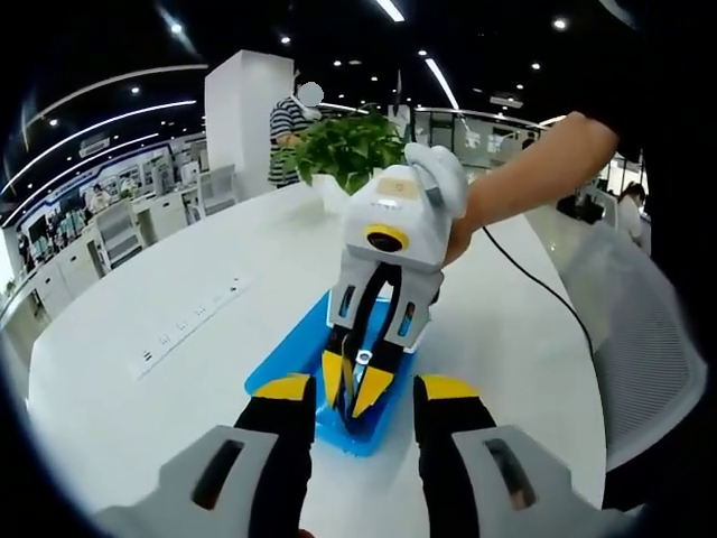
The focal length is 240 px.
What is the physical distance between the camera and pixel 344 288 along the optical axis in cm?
19.0

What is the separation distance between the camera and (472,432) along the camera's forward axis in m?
0.061

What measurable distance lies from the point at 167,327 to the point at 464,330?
45.5 centimetres

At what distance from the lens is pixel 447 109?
458.6 cm

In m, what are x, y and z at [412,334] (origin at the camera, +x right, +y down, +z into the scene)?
(0.036, 0.047, 0.166)

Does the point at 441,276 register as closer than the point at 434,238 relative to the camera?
No

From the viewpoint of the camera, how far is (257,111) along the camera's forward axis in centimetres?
238.1

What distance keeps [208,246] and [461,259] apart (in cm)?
63.5

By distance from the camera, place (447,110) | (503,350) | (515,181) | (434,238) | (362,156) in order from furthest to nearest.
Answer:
(447,110), (362,156), (503,350), (515,181), (434,238)

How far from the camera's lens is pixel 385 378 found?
0.518 feet

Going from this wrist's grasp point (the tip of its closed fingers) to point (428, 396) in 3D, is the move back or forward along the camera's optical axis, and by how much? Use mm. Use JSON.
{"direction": "back", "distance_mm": 25}

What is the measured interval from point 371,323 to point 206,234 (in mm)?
648

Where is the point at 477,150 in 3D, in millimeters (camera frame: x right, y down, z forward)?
(2783, -2894, 4750)

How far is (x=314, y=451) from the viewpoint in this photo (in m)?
0.161

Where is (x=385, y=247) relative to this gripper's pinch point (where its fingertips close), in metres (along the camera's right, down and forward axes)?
(0.011, -0.073, 0.032)

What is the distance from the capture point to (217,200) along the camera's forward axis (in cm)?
202.5

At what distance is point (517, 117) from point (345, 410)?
6473 millimetres

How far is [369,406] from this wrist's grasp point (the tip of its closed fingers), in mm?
60

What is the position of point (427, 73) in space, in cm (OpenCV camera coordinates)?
(123.8, -379.4, 327.5)

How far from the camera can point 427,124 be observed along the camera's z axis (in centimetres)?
502.6

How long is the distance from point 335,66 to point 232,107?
7.297ft

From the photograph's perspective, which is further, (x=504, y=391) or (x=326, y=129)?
(x=326, y=129)

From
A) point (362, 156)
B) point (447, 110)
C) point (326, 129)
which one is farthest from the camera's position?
point (447, 110)

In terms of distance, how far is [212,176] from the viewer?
190.2cm

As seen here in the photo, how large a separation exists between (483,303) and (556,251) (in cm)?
293.3

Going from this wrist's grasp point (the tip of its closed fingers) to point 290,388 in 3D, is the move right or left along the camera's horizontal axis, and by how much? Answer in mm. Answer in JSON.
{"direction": "left", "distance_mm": 35}

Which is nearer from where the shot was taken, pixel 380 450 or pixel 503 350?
pixel 380 450
